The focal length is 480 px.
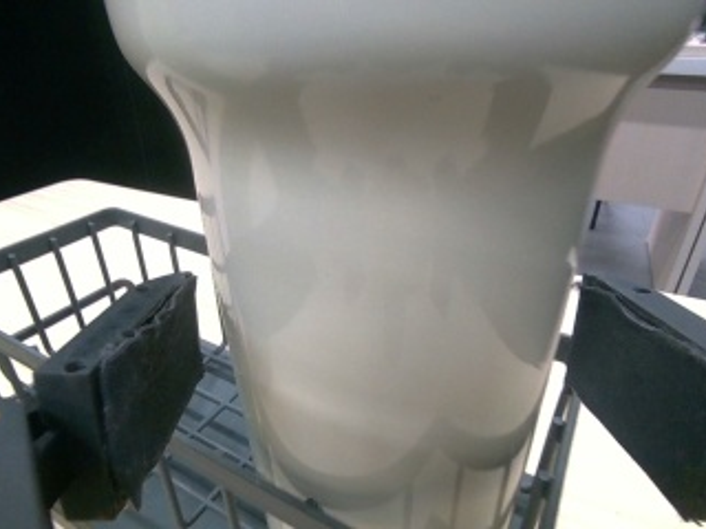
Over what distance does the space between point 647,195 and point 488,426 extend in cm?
158.8

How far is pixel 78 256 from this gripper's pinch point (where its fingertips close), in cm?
38.8

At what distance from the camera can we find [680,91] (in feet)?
4.134

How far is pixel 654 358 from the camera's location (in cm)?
7.8

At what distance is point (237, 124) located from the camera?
2.91 inches

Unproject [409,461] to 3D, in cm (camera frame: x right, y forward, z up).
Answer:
(1.2, 9.9, -4.1)

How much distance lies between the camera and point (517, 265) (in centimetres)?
8.3

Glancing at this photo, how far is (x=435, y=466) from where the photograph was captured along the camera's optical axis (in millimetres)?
101

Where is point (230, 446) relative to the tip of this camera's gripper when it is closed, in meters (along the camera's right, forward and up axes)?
(-0.066, 0.122, -0.083)

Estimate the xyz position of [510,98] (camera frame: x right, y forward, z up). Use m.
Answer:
(0.021, 0.066, 0.023)

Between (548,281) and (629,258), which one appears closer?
(548,281)

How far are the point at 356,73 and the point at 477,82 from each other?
0.63 inches

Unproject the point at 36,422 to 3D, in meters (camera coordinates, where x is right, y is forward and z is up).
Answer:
(-0.043, 0.063, -0.021)

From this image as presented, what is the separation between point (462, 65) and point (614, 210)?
97.46 inches

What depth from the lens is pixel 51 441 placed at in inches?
2.41

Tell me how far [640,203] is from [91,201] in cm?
148.0

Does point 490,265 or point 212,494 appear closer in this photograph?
point 490,265

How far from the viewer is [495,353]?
9.1 centimetres

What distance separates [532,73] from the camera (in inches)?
2.51

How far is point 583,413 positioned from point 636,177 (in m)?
1.388

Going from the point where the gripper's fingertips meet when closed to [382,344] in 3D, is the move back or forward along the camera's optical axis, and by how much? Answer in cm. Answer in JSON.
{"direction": "back", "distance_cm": 2.7}

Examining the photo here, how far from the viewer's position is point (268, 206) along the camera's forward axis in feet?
0.261

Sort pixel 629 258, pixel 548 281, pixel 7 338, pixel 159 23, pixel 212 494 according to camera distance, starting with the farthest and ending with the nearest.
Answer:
pixel 629 258
pixel 212 494
pixel 7 338
pixel 548 281
pixel 159 23

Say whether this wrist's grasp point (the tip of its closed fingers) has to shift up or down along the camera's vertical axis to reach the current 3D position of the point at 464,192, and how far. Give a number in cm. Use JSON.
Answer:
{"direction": "up", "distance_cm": 1.7}

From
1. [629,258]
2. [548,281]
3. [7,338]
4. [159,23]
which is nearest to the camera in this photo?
[159,23]

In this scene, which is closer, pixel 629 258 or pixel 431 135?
pixel 431 135
